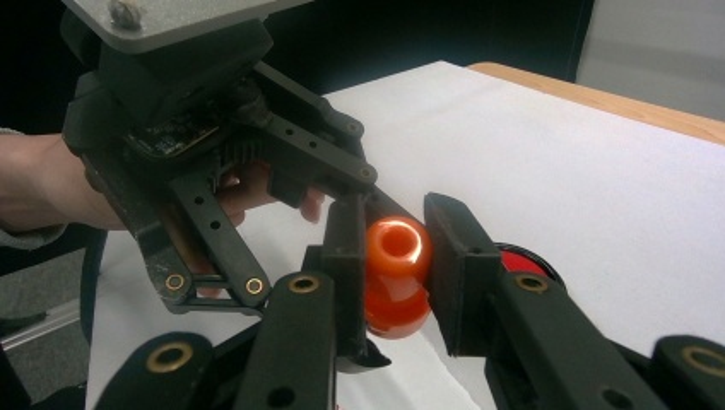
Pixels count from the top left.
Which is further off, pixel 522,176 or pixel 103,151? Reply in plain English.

That's pixel 522,176.

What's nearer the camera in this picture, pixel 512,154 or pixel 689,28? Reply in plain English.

It's pixel 512,154.

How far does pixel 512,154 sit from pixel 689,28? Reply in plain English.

About 140.3 cm apart.

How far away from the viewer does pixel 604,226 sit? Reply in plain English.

25.7 cm, roughly.

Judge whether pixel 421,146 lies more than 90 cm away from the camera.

No.

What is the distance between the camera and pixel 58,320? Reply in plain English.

110.7 cm from the camera.

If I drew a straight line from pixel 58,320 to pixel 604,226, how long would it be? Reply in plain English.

About 141.3 cm, straight-line.

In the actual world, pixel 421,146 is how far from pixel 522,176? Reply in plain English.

It's about 10.5 cm.

